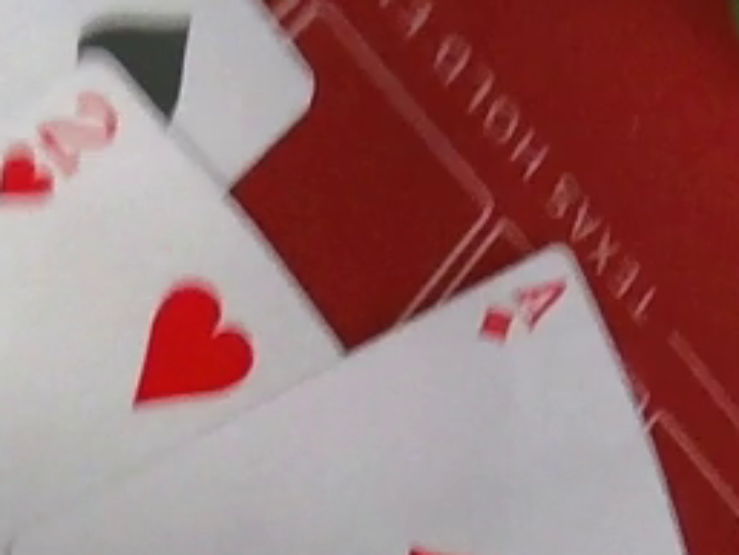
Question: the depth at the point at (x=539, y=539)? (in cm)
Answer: About 14.8cm

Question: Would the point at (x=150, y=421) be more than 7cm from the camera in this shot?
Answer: Yep

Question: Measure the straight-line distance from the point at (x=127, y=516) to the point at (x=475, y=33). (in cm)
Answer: About 8.1cm

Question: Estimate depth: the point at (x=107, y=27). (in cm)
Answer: About 12.8cm

